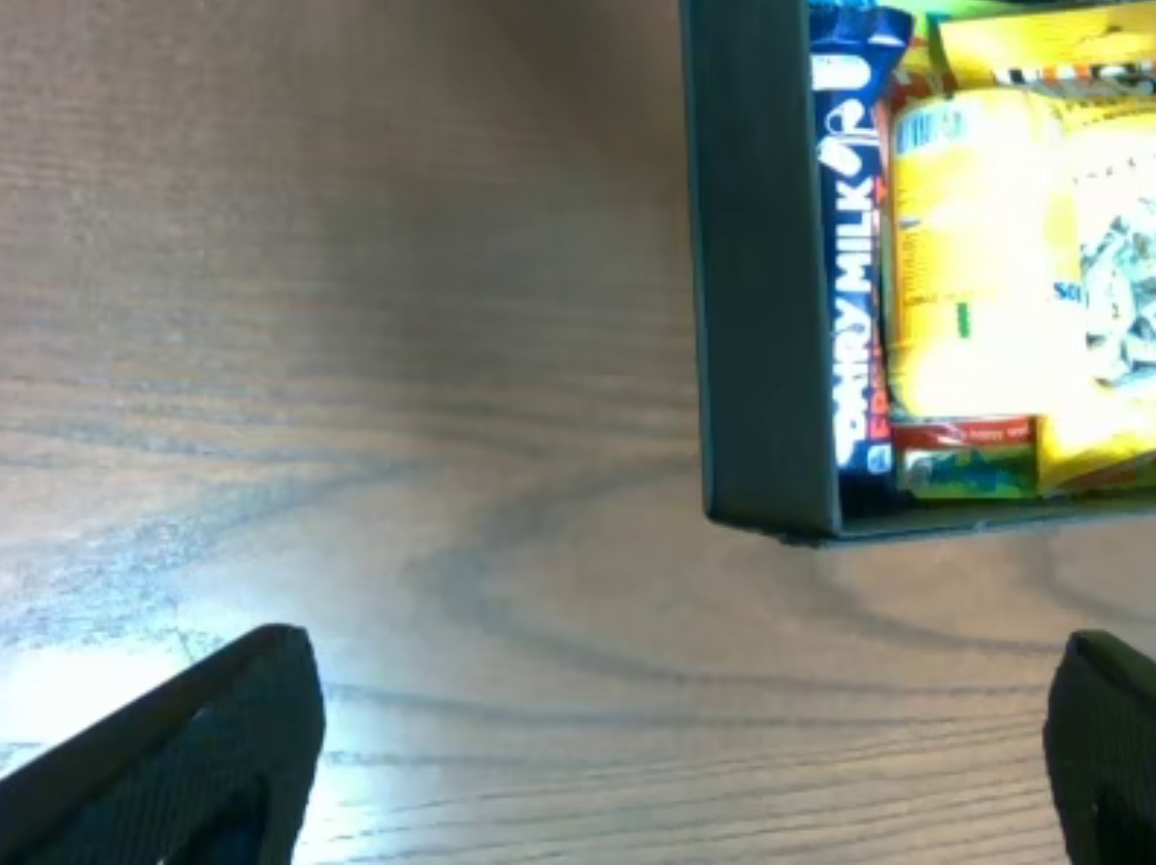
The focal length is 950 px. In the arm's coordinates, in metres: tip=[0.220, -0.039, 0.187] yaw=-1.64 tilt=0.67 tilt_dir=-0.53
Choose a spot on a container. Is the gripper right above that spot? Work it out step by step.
Container: at (741, 254)
Where the gripper would land: (450, 537)
Error right in the picture ≈ 0.077 m
Error up in the picture ≈ 0.085 m
Picture right, in the arm's axes = (cos(yaw), sin(yaw)) = (cos(-1.64), sin(-1.64)) = (-0.069, -0.998)
Picture up, in the arm's axes = (-sin(yaw), cos(yaw)) = (0.998, -0.069)
Move = error right · picture right + error up · picture up = 0.077 · (-0.069, -0.998) + 0.085 · (0.998, -0.069) = (0.080, -0.083) m
Target = tip + move = (0.220, -0.039) + (0.080, -0.083) = (0.300, -0.122) m
Distance to move = √(0.080² + (-0.083)²) = 0.115 m
Lined up (within 0.02 m)? 0.115 ≥ 0.02, so no
